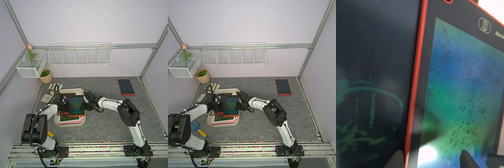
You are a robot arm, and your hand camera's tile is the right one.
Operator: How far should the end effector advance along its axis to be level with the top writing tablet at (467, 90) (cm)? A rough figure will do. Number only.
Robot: 4
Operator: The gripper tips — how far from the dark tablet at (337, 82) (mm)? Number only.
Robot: 86
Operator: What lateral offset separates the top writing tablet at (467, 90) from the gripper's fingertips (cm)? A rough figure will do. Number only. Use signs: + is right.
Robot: +4
